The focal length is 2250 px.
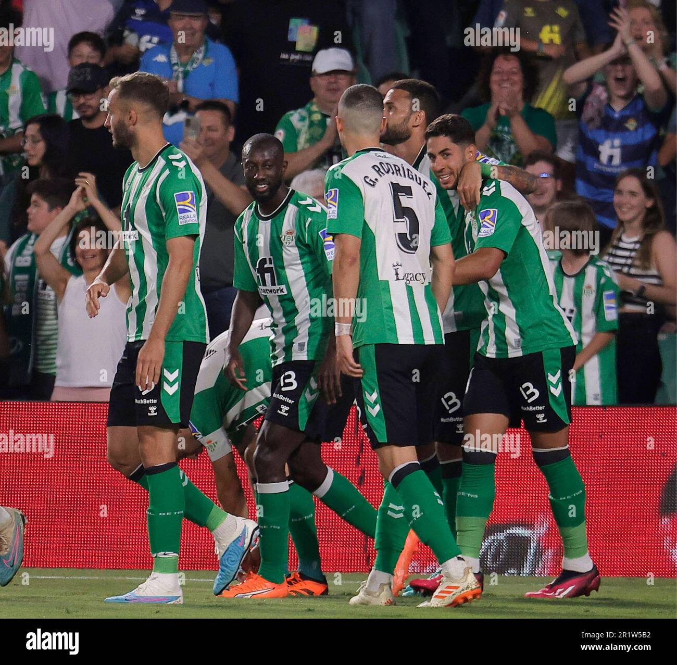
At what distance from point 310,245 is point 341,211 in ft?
3.80

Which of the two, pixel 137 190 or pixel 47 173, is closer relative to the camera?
pixel 137 190

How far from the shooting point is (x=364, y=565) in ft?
40.1

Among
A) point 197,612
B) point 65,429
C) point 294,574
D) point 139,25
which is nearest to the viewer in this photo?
point 197,612

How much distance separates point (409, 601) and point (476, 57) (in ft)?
20.2

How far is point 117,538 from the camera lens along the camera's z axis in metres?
12.5

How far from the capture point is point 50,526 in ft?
41.2

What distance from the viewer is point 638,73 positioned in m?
15.1

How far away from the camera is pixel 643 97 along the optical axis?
49.6 feet

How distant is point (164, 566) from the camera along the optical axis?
8875 mm

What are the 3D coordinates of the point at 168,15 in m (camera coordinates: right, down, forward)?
(-1.14, -2.12, 15.06)

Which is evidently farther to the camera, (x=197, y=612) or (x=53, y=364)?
(x=53, y=364)

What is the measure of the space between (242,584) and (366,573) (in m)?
2.83

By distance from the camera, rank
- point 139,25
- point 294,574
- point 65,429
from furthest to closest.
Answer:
point 139,25 → point 65,429 → point 294,574

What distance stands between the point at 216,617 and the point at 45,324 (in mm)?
6649

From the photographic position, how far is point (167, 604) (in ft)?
29.0

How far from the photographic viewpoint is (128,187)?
9.32 metres

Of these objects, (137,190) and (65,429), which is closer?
(137,190)

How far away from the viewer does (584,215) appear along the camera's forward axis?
1478cm

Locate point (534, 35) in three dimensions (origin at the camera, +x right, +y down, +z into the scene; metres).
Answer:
(1.32, -2.00, 15.17)

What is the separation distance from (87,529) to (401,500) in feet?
12.4

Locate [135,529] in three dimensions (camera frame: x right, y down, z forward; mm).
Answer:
(-1126, 1093, 12484)

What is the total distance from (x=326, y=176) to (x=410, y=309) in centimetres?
62
